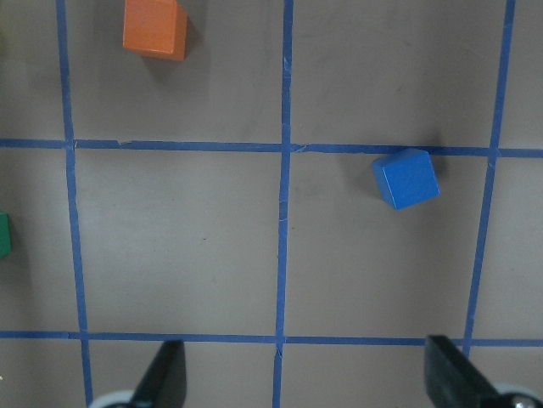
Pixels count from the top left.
- Distance of the point at (432, 214) from the lens? (Unit: mm)
- 466mm
- Estimate how far from the lens the point at (301, 29) is. (Unit: mm)
- 424mm
- When you look at this picture and think about how far things are from the camera, which would you say is nearer, the point at (204, 324) or the point at (396, 188)?
- The point at (396, 188)
- Camera-to-point at (47, 185) range? (Unit: mm)
- 458mm
- Quick one: depth of the point at (504, 125)? (Unit: mm)
- 445mm
- What's the distance to the point at (361, 127) from the camera position? (Unit: mm)
- 446mm
- distance the point at (396, 188) and the point at (47, 185)
(Unit: mm)
- 393mm
